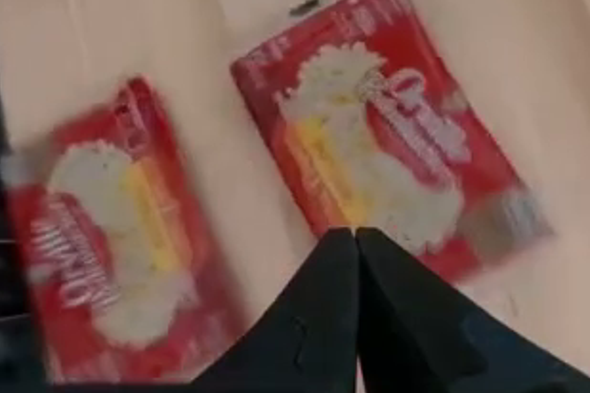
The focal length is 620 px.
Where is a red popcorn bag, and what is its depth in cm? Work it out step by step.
Pixel: (392, 161)
Edge pixels: (302, 19), (461, 275)
Size in pixels = √((461 − 302)² + (275 − 19)²) = 301 px
Physical size ≈ 15.7 cm
Distance = focal length × physical size / size in pixels = 620 × 15.7 / 301 = 32.3 cm
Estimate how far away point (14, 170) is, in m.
0.349
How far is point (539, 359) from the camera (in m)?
0.062
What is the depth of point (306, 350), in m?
0.064
